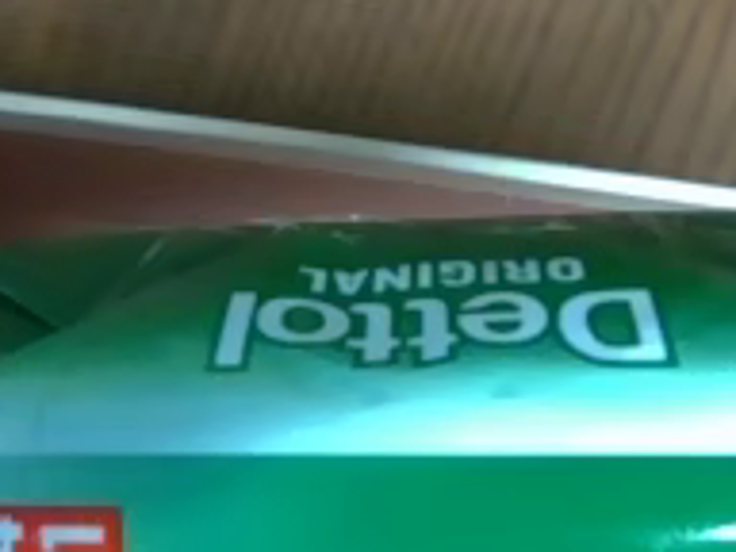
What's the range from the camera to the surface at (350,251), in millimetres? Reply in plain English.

Depth: 68 millimetres.

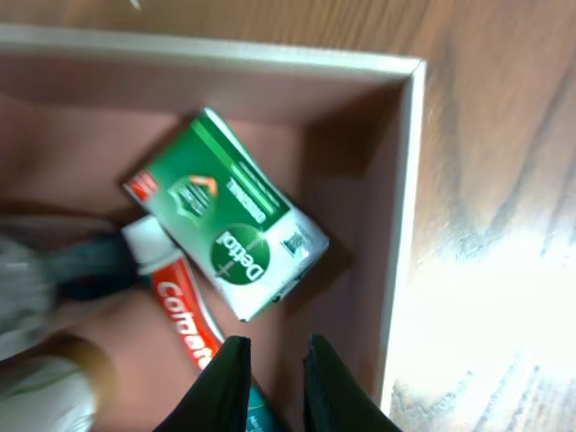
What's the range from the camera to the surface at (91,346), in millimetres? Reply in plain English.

Depth: 203 millimetres.

